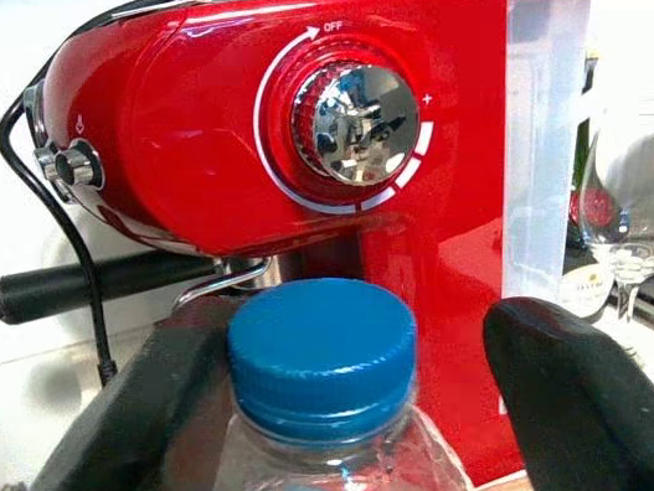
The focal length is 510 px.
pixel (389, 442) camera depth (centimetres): 8.8
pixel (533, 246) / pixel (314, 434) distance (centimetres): 20.5
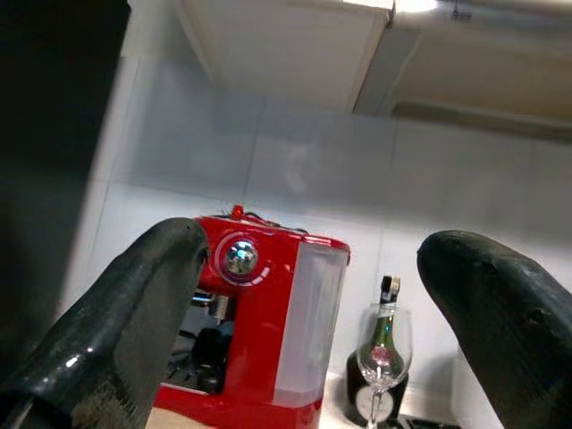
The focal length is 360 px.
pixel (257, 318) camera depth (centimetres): 47.5
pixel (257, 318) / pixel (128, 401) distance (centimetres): 42.8
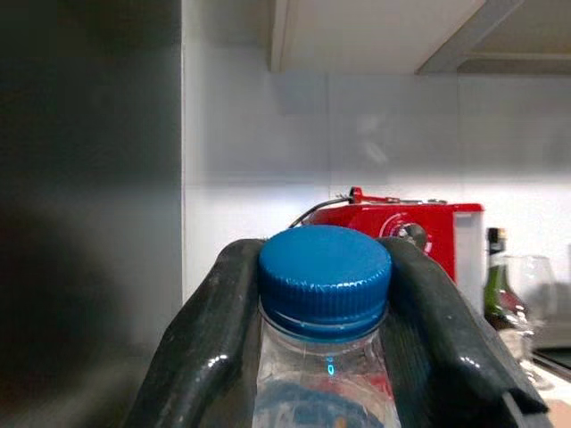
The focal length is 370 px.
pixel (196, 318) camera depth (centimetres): 6.3
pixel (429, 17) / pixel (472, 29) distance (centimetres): 9.0
